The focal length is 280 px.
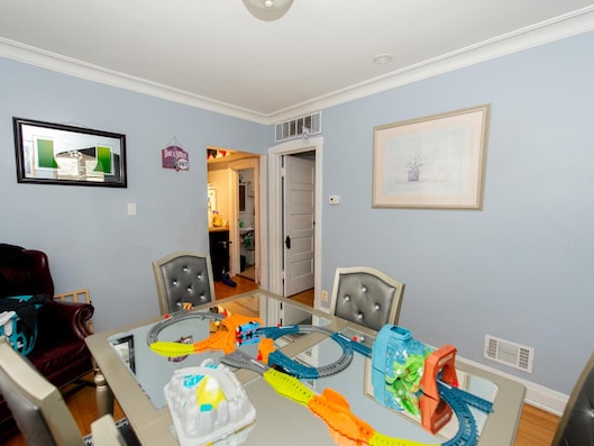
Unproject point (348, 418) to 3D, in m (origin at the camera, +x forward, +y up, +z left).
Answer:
(0.82, -0.58, -0.15)

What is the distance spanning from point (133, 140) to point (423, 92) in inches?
107

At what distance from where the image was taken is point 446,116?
2287mm

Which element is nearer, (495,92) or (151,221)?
(495,92)

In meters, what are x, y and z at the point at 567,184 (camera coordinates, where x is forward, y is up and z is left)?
(1.84, 0.25, -1.76)

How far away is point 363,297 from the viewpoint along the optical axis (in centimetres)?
173

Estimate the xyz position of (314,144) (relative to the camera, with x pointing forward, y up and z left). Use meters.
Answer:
(3.24, 0.91, -0.21)

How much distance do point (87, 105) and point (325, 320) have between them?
8.73 feet

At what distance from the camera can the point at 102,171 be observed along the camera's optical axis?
2494 millimetres

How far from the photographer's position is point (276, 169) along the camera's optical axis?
12.3ft

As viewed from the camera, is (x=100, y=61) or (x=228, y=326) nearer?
(x=228, y=326)

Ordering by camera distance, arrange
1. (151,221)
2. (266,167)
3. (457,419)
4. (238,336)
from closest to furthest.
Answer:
(457,419), (238,336), (151,221), (266,167)

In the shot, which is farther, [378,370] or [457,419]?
[378,370]

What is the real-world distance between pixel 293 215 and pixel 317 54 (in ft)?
7.04

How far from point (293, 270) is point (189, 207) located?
5.65 feet

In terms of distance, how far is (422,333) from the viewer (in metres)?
2.51

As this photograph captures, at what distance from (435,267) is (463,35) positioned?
1.74 m

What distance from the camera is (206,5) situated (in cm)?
163

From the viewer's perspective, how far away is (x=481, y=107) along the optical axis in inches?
83.8

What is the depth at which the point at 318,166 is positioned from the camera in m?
3.21

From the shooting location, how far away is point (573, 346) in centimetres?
184

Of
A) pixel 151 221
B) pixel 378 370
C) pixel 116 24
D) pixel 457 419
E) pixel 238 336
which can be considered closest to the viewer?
pixel 457 419

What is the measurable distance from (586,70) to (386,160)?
1.34m
